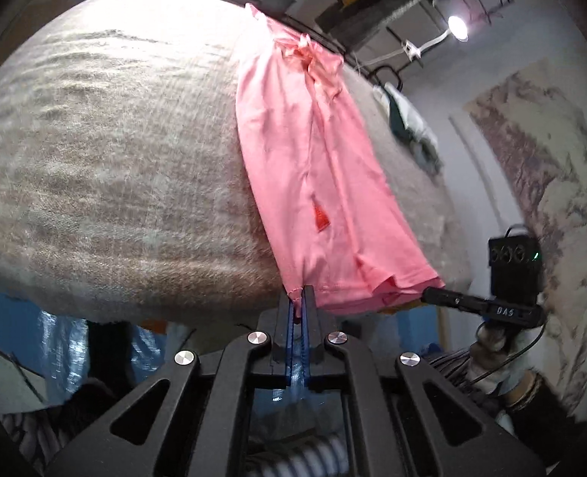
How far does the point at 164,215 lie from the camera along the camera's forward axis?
142 millimetres

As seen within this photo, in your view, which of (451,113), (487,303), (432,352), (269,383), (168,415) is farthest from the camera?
(451,113)

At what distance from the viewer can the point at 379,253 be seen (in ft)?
0.757

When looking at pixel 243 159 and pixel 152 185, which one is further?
pixel 243 159

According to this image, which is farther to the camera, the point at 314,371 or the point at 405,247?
the point at 405,247

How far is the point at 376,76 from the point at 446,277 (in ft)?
4.747

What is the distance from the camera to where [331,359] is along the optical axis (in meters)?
0.072

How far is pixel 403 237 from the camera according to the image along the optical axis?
0.261 m

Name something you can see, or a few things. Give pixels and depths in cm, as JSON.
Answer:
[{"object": "pink garment", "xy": [313, 174], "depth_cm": 22.3}, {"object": "beige woven blanket", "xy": [123, 163], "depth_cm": 13.3}]

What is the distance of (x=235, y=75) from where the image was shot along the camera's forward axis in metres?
0.231

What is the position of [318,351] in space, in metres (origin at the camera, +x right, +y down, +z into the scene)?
(0.009, 0.040, 0.075)

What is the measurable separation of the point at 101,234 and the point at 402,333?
3.066 feet

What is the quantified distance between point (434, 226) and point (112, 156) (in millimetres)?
541

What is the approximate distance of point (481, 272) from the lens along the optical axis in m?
0.925

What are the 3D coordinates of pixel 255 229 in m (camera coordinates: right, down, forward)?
(-0.029, -0.007, 0.181)

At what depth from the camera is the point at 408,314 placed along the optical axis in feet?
2.747

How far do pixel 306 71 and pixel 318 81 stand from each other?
34mm

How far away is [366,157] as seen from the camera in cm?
30.2
